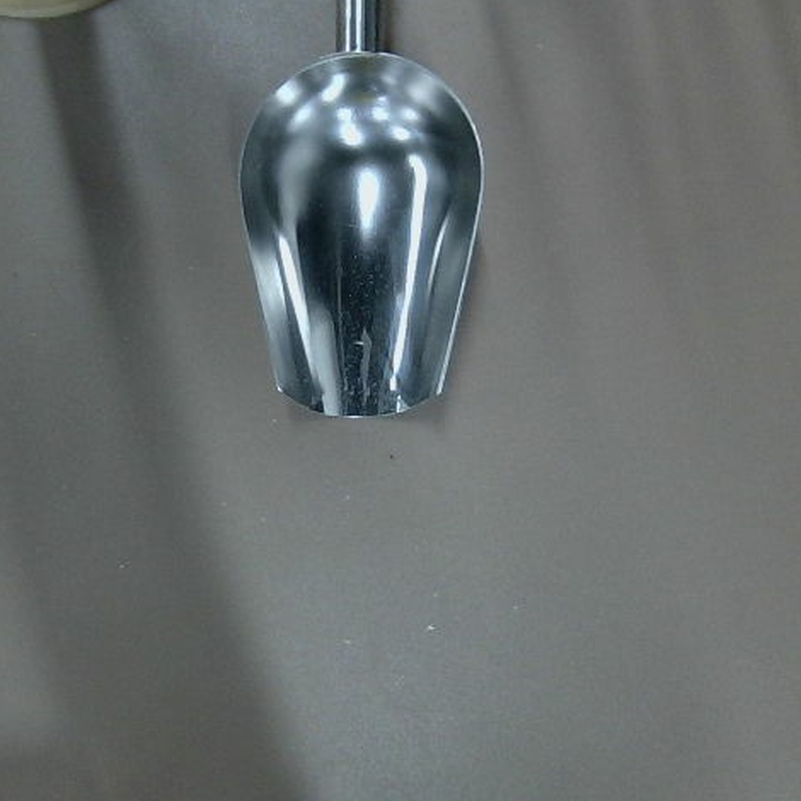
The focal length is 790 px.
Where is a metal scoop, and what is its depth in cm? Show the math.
Location: (360, 239)
Endpoints: (242, 200), (481, 200)
Apparent size = 481 - 242 = 239 px
Actual size ≈ 9.5 cm
Depth = focal length × actual size / apparent size = 790 × 9.5 / 239 = 31.4 cm
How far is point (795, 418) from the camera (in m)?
0.354
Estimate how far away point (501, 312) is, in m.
0.352
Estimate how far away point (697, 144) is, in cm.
34.9
